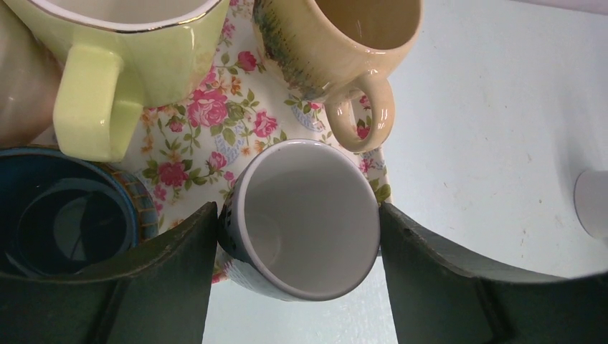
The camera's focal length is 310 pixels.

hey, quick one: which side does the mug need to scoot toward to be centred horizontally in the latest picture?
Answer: right
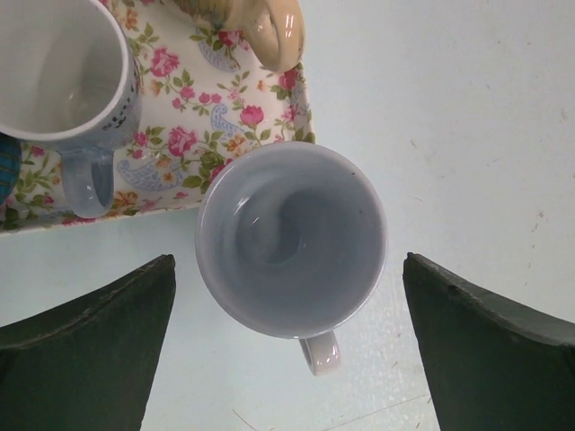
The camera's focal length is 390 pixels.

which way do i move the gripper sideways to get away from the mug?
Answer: right
